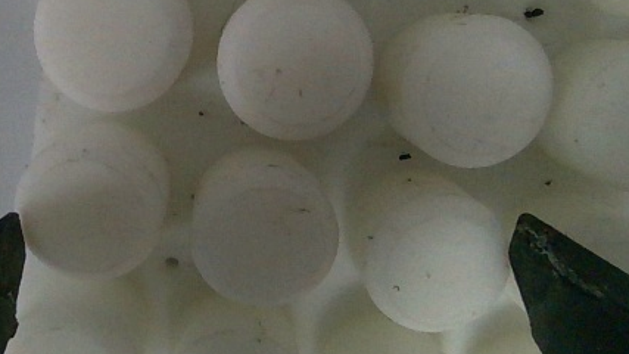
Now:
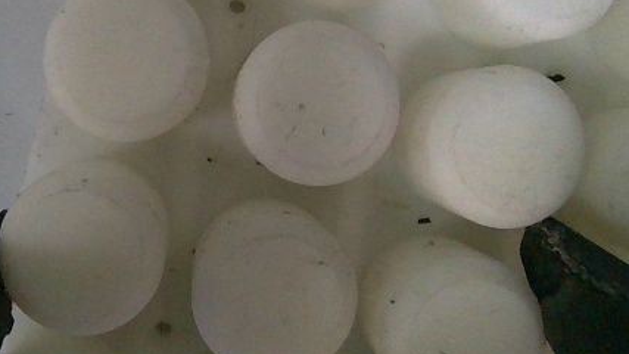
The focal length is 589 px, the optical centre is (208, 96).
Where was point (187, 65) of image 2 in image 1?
moved
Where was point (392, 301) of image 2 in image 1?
moved
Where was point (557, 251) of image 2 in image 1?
on the gripper
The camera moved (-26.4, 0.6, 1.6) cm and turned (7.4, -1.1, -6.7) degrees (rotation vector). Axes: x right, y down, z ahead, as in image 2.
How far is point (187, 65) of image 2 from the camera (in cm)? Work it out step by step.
In image 1: it moved, so can't triangulate
Depth ≈ 8.6 cm
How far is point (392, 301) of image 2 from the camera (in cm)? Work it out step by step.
In image 1: it moved, so can't triangulate
Depth ≈ 9.2 cm
